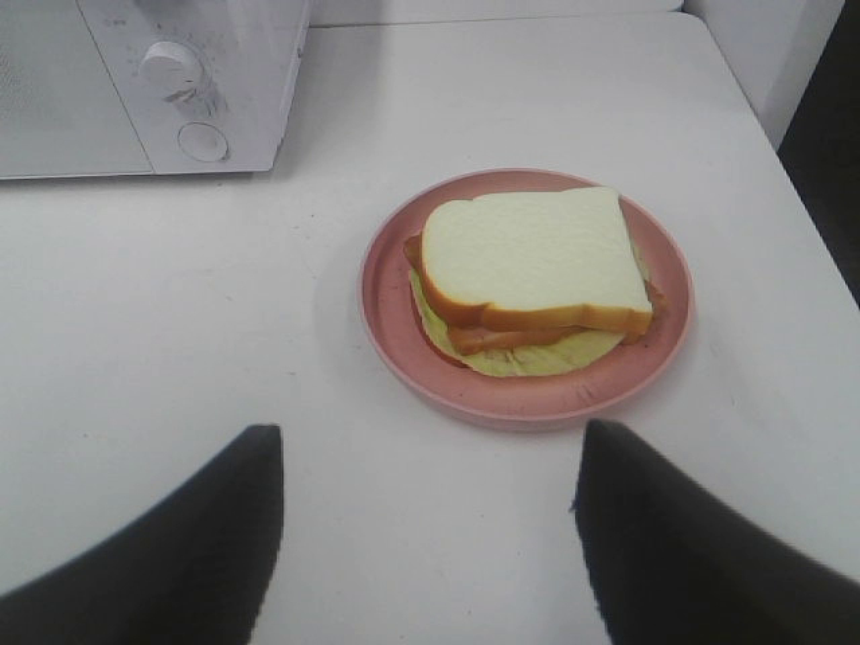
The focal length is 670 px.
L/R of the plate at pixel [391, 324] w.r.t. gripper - Left
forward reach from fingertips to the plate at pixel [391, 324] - 30 cm
